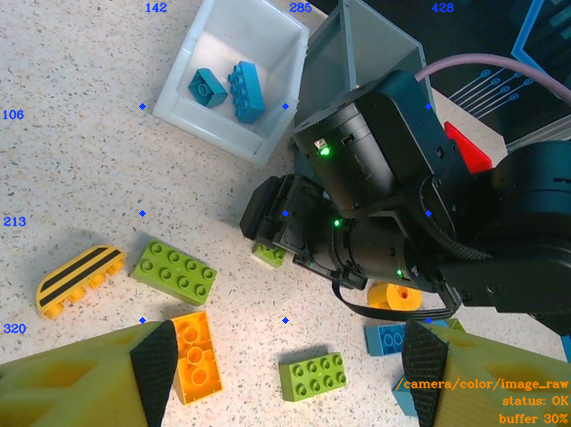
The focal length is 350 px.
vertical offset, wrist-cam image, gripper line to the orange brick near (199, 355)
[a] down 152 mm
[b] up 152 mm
[a]
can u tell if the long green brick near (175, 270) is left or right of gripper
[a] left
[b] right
[a]
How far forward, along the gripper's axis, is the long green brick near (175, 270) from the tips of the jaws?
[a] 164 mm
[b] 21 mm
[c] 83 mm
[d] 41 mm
[a]
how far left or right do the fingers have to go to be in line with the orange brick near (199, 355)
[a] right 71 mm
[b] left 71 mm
[b]
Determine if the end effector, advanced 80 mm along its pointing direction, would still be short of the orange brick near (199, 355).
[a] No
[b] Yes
[b]
